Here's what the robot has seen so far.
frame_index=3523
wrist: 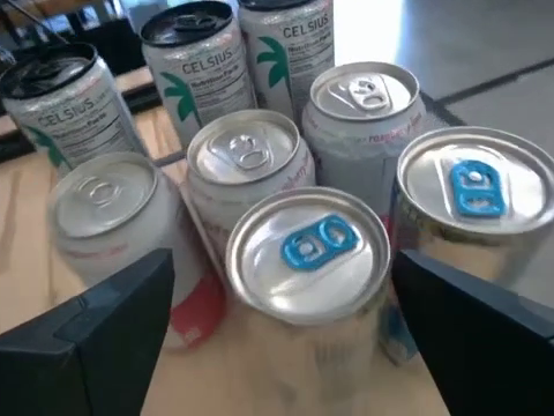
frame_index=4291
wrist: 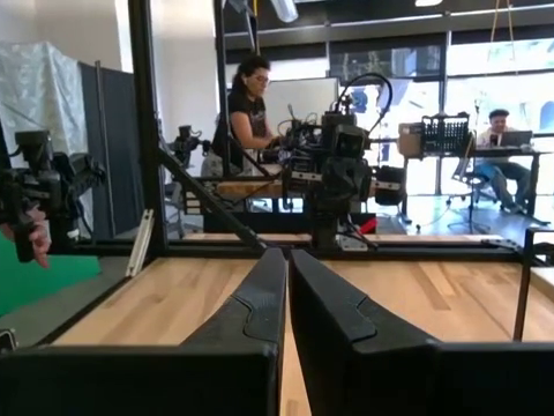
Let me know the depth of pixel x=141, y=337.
16.2 inches
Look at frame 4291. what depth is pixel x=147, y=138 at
26.7 inches
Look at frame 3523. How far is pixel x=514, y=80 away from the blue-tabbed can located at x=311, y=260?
96.8 inches
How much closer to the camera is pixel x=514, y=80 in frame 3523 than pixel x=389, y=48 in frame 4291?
58.0 inches
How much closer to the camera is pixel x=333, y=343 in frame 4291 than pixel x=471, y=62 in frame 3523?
86.8 inches
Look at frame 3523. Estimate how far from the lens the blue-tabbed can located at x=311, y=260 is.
4.8 inches
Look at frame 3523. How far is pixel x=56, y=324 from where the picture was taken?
2.4 inches
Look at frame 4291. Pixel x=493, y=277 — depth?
19.2 inches
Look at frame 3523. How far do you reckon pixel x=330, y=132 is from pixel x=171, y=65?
3.6 inches
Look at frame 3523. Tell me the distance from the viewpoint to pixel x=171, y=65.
7.8 inches
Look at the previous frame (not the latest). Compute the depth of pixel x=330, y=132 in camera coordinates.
7.5 inches
